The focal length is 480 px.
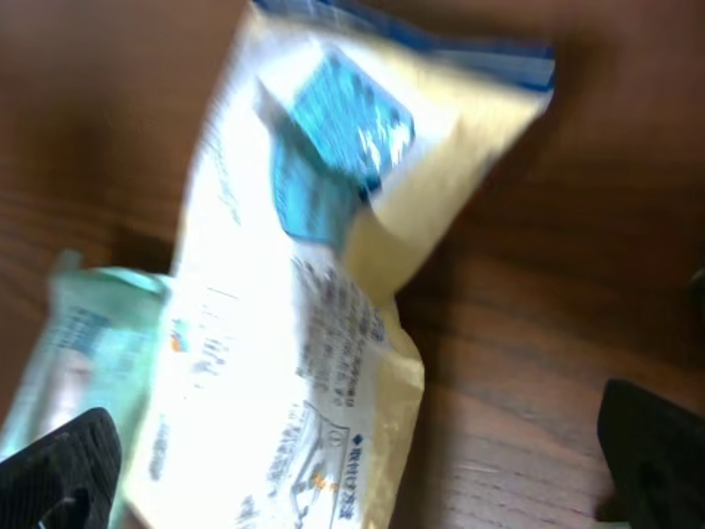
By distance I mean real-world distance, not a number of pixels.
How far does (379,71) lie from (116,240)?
0.595 ft

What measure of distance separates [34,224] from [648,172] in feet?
0.975

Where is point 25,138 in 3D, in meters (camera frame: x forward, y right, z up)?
(0.283, -0.199, 0.076)

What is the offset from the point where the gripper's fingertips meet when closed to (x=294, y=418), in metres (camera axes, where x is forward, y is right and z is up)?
(0.026, -0.013, -0.005)

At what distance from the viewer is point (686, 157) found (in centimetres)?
13.9

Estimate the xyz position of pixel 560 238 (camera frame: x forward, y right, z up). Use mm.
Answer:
(151, 65, 8)

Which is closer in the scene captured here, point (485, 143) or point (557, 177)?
point (485, 143)

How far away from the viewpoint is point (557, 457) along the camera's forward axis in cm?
14.3

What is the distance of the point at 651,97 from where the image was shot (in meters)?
0.145

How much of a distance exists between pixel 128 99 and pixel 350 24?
175mm

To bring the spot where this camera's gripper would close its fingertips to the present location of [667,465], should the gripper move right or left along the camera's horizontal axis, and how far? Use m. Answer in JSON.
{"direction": "right", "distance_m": 0.053}

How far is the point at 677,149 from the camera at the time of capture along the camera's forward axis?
14.1cm

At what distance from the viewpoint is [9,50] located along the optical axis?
304 mm

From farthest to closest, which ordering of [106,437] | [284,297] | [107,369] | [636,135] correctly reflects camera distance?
[107,369] → [636,135] → [284,297] → [106,437]

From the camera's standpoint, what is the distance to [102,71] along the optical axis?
0.852 ft

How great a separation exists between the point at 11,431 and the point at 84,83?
0.616 feet

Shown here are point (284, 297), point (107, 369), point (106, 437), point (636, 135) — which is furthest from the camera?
point (107, 369)

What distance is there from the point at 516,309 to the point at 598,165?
51 mm

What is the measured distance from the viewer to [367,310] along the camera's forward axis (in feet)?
0.375

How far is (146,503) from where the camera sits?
151 millimetres

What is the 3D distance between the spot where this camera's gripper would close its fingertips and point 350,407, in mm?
16

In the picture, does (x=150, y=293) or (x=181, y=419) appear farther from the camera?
(x=150, y=293)

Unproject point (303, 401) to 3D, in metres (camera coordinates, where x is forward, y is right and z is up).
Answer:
(0.119, -0.012, -0.034)

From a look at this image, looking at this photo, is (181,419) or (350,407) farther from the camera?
(181,419)

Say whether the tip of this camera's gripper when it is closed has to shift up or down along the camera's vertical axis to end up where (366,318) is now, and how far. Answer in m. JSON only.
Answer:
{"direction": "up", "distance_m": 0.022}

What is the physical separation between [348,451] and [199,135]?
0.167m

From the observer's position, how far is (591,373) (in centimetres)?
14.2
